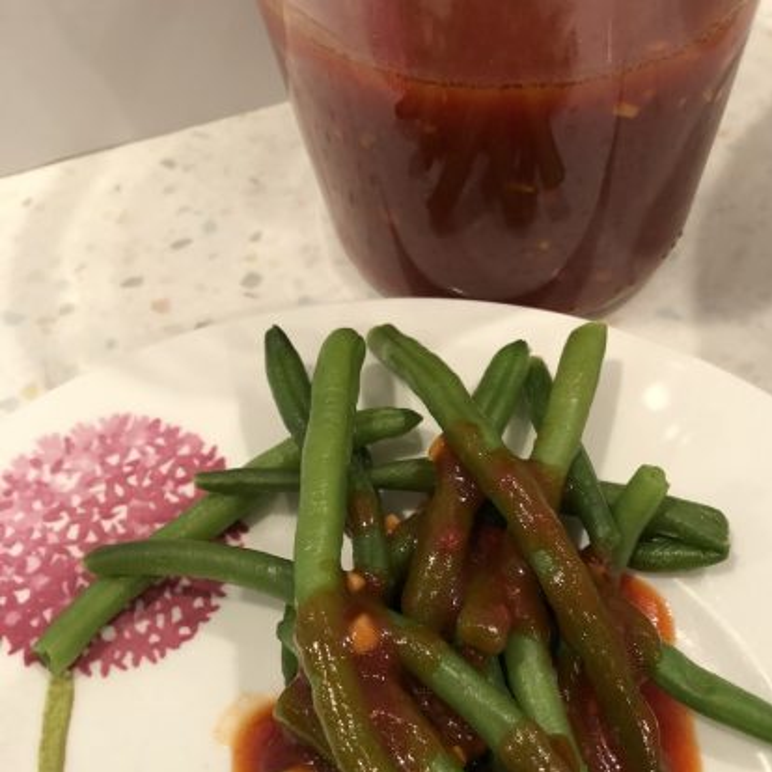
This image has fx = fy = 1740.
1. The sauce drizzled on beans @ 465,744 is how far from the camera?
29.6 centimeters.
